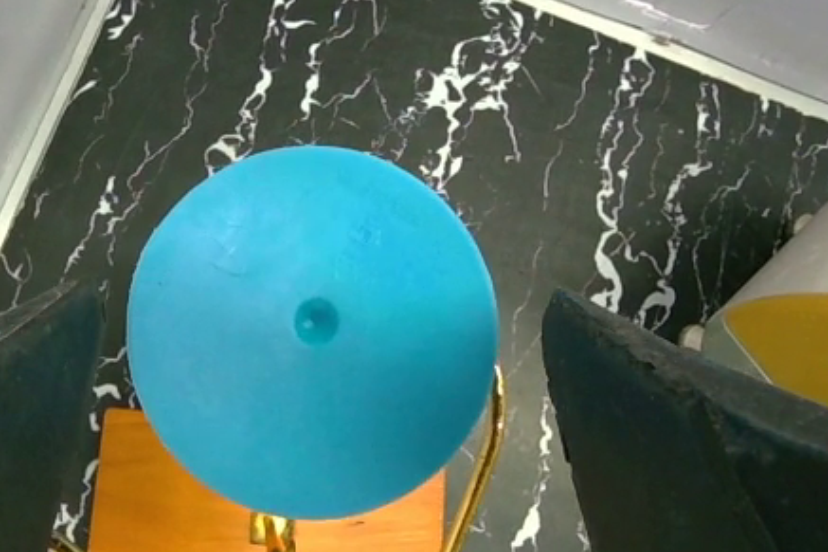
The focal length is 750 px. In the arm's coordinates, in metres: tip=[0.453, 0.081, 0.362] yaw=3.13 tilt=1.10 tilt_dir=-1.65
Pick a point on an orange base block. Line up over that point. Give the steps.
Orange base block: pixel (171, 541)
Going straight down, the gripper lands at: (316, 301)
Gap right in the image ≈ -0.046 m
Gap up in the image ≈ -0.111 m
Image right, in the arm's axes = (cos(yaw), sin(yaw)) = (cos(3.13), sin(3.13)) = (-1.000, 0.012)
Image up, in the arm's axes = (-sin(yaw), cos(yaw)) = (-0.012, -1.000)
Move = gap right * image right + gap up * image up = -0.046 * (-1.000, 0.012) + (-0.111) * (-0.012, -1.000) = (0.047, 0.110) m
Target = tip + move = (0.453, 0.081) + (0.047, 0.110) = (0.500, 0.191) m
Length of the move = sqrt(0.047^2 + 0.110^2) = 0.120 m
Already lined up (within 0.02 m)? 0.120 >= 0.02, so no
